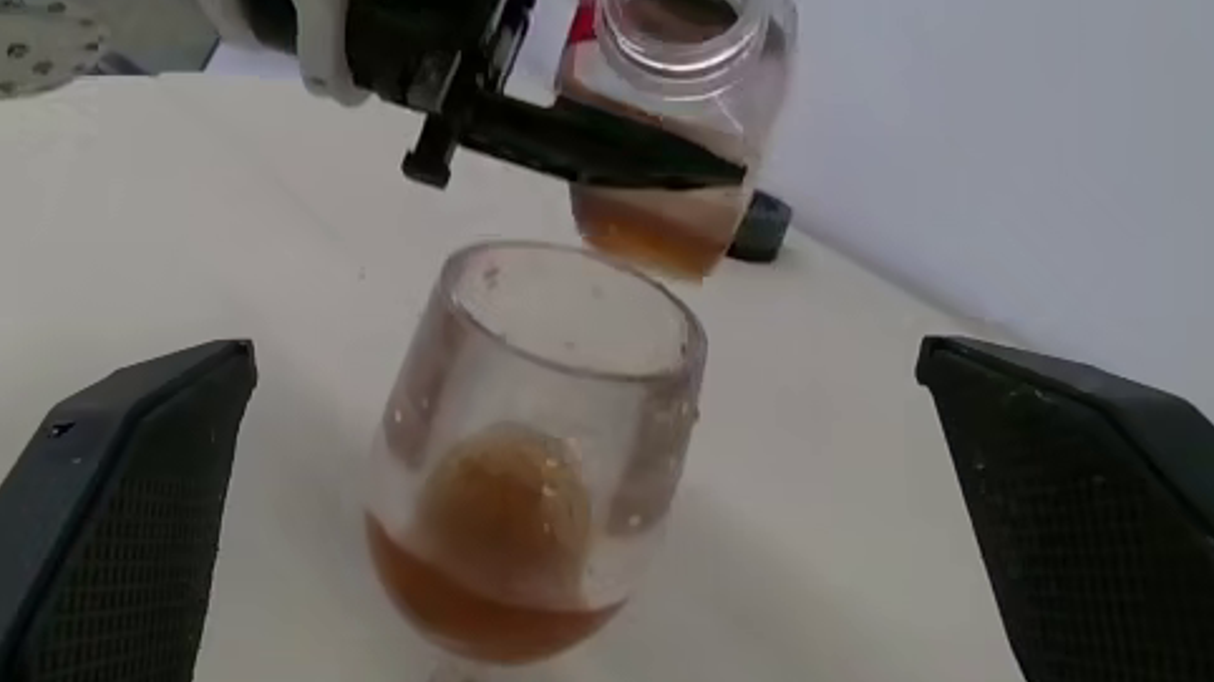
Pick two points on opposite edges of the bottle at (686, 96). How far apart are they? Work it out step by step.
Real span ~ 5.6 cm
Edges: (562, 55), (770, 125)
Span in pixels = sqrt((770 - 562)**2 + (125 - 55)**2) = 219 px
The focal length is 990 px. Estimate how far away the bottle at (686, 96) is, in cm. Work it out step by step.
Distance from the camera = focal length * real span / span in pixels = 990 * 5.6 / 219 = 25.3 cm
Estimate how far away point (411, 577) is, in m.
0.21
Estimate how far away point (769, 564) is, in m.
0.42
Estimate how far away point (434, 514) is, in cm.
20.7
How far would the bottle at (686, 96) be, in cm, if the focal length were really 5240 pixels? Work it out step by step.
Distance from the camera = focal length * real span / span in pixels = 5240 * 5.6 / 219 = 134.0 cm
